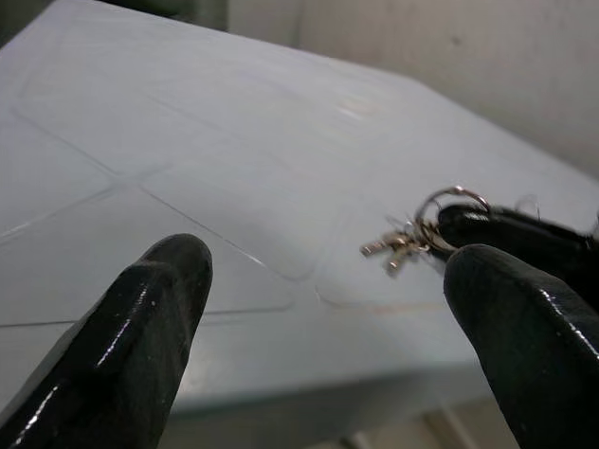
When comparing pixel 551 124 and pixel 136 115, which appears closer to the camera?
pixel 136 115

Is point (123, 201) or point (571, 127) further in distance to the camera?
point (571, 127)

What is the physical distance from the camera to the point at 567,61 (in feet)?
2.712

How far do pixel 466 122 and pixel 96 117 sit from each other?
70.7 cm

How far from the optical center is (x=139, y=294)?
67 mm

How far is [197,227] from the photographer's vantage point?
0.635 feet

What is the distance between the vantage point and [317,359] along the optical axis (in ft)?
0.480

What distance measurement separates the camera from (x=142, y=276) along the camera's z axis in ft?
0.234

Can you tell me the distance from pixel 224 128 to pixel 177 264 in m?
0.259

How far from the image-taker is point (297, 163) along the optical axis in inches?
11.81

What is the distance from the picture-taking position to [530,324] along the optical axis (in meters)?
0.071

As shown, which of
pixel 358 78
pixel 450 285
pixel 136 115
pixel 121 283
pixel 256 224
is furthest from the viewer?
pixel 358 78

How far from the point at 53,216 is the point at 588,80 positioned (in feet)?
3.322

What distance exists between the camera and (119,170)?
218 millimetres

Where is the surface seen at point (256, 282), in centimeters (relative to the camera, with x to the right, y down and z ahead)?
(-1.9, 2.6, 17.2)

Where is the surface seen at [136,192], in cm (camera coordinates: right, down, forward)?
(-8.6, -1.7, 20.5)

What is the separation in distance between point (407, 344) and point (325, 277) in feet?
0.159

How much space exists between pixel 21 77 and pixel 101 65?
0.302 feet

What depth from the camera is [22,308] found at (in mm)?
127

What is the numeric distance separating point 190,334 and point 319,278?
0.346ft

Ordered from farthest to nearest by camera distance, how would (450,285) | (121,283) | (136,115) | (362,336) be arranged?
(136,115), (362,336), (450,285), (121,283)

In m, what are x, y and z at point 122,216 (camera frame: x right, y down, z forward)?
(-0.084, -0.004, 0.184)

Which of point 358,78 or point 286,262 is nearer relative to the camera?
point 286,262
